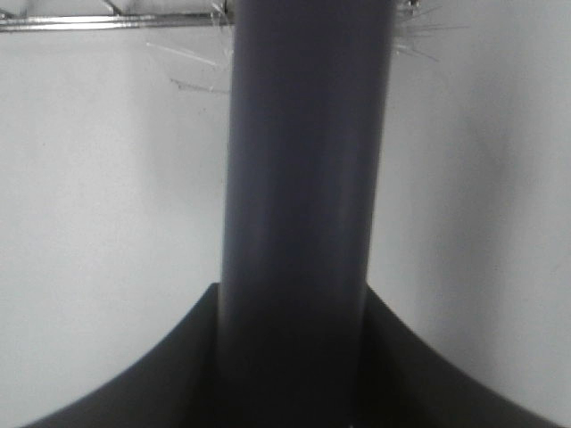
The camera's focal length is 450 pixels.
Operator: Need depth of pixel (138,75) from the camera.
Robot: Around 6.9 in
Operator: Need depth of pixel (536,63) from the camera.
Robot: Around 7.6 in
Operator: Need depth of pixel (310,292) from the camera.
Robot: Around 3.3 in
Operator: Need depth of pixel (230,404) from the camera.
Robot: Around 3.5 in
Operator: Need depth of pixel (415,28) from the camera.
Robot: Around 7.2 in
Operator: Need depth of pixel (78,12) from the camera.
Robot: Around 6.6 in
